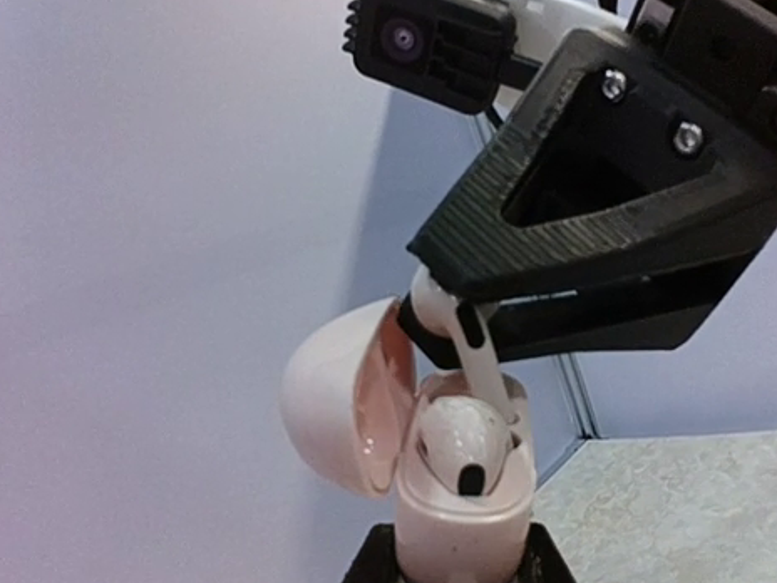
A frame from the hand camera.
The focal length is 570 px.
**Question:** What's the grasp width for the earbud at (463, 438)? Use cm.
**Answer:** 1.4 cm

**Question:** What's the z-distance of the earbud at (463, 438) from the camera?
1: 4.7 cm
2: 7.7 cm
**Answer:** 2: 7.7 cm

